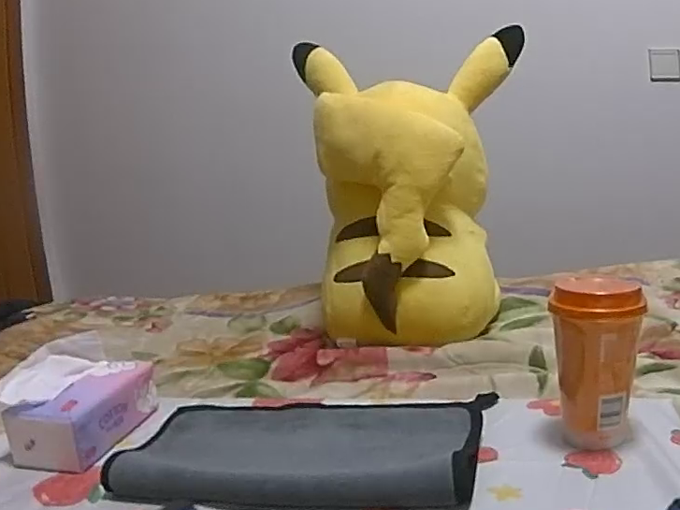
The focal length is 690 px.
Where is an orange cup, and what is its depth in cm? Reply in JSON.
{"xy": [597, 314], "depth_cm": 52.5}
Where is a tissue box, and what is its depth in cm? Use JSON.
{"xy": [66, 432], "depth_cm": 54.3}
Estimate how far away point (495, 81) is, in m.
0.95
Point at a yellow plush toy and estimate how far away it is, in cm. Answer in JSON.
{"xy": [410, 276], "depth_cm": 86.9}
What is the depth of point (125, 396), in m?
0.63
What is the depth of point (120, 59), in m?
1.80
